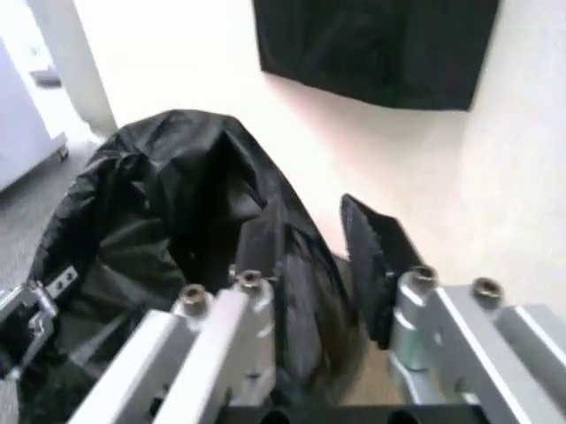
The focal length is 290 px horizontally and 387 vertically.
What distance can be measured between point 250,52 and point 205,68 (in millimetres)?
95

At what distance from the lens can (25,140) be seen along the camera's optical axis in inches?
42.28

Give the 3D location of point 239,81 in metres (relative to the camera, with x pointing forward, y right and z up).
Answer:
(0.490, -0.067, 0.172)

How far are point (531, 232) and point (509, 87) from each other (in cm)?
17.8

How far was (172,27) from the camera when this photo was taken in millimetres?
482

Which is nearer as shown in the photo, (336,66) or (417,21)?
(417,21)

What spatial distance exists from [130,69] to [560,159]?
0.701 m

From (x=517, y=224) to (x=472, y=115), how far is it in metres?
0.151

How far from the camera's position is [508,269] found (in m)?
0.457

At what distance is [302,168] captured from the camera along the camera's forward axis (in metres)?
0.531

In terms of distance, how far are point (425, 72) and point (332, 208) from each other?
0.263 m

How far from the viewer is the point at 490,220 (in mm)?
432

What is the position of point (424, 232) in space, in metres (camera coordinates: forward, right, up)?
(0.491, 0.252, -0.022)

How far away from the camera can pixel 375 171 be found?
477 mm

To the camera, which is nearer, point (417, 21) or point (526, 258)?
point (417, 21)

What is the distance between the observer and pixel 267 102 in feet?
1.605

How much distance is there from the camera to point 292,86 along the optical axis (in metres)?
0.460

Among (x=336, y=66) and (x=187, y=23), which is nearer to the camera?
(x=336, y=66)

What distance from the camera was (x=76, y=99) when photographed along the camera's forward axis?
42.11 inches

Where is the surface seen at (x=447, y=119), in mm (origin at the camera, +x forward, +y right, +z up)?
(395, 237, 100)

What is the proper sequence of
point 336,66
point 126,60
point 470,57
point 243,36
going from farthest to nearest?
1. point 126,60
2. point 243,36
3. point 336,66
4. point 470,57

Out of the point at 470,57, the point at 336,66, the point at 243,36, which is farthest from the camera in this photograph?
the point at 243,36

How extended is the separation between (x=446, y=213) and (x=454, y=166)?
2.62 inches
